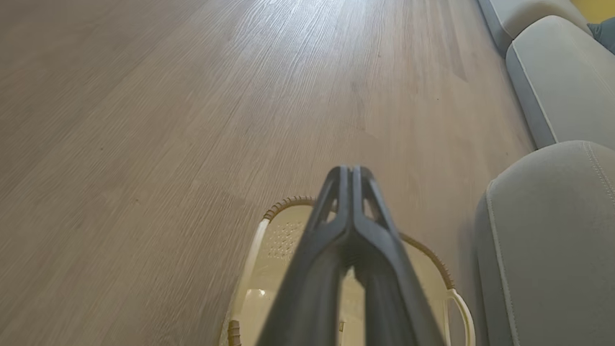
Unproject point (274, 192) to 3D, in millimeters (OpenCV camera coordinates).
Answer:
(-56, 33, 647)

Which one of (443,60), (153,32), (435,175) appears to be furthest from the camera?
(443,60)

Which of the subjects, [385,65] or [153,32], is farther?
[385,65]

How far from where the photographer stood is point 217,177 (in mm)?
618

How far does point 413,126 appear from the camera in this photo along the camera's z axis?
957 millimetres

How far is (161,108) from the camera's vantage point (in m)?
0.650

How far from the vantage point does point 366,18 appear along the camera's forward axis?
3.946 ft

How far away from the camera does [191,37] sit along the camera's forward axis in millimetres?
776

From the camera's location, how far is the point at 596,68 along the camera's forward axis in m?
1.071

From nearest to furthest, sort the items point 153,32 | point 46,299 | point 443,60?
1. point 46,299
2. point 153,32
3. point 443,60

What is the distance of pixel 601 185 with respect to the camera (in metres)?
0.516

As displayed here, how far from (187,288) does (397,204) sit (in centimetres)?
43.7

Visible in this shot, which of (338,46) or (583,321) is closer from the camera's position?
(583,321)

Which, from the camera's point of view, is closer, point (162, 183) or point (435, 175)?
point (162, 183)

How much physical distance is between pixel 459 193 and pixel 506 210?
0.224m

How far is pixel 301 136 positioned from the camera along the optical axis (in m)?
0.752

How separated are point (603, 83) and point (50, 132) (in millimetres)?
1437

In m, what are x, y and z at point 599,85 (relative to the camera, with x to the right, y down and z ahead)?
(0.966, -0.285, 1.017)

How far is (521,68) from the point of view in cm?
139.7

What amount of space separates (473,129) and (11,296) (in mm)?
1133

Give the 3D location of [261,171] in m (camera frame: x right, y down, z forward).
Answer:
(-0.082, -0.004, 0.660)

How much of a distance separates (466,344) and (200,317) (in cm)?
34.3

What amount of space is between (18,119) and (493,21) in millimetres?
1983
